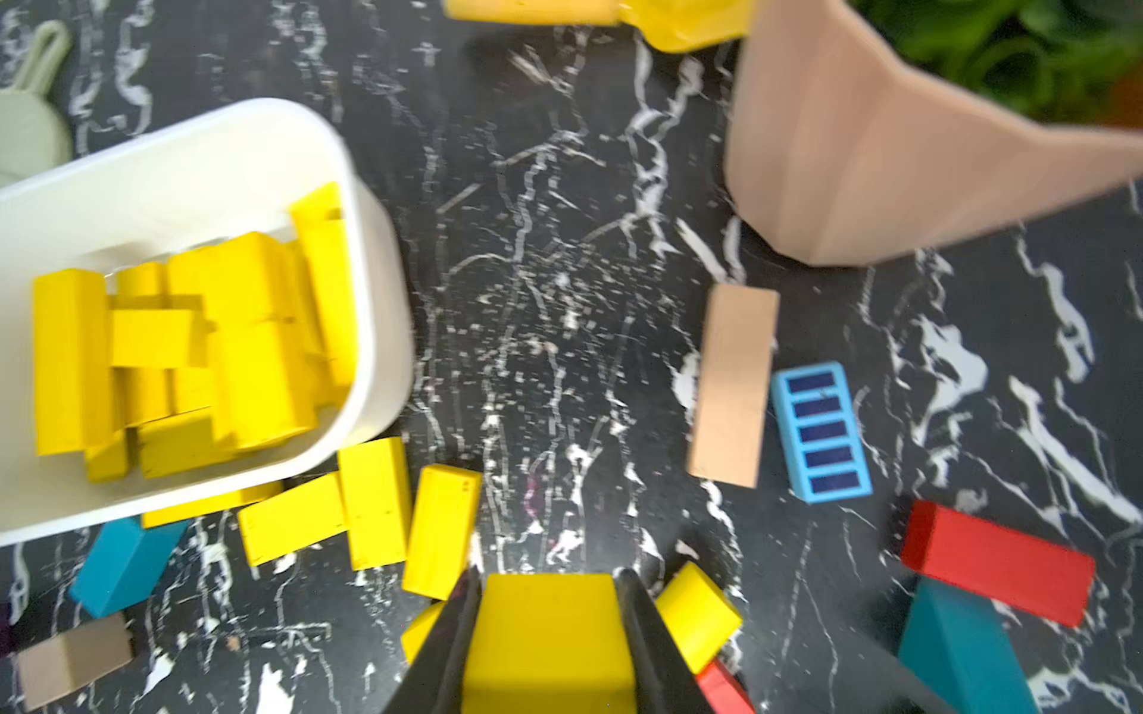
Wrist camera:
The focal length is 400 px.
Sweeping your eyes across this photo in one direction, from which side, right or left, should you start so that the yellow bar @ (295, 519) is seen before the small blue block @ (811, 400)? left
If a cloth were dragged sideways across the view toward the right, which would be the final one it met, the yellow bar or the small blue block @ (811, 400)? the small blue block
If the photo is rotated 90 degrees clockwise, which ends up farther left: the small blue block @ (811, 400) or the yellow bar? the yellow bar
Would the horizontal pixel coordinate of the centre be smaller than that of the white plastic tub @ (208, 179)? no
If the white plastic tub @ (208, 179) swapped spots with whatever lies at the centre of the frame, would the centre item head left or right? left
